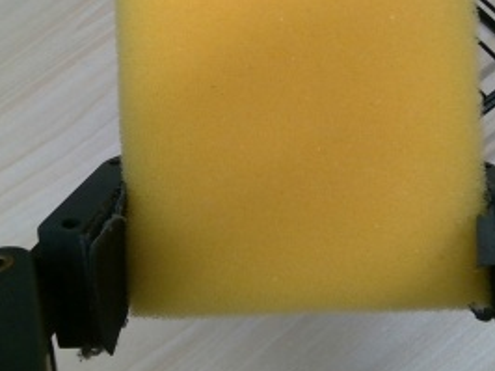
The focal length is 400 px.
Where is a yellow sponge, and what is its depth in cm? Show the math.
Pixel: (300, 96)
Endpoints: (122, 125), (479, 115)
Span in pixels = sqrt((479 - 122)^2 + (125 - 115)^2) = 357 px
Physical span ≈ 7.0 cm
Depth = focal length * physical span / span in pixels = 400 * 7.0 / 357 = 7.8 cm
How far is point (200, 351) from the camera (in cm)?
19.8
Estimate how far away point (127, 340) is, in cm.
20.4
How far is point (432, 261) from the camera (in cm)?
7.6
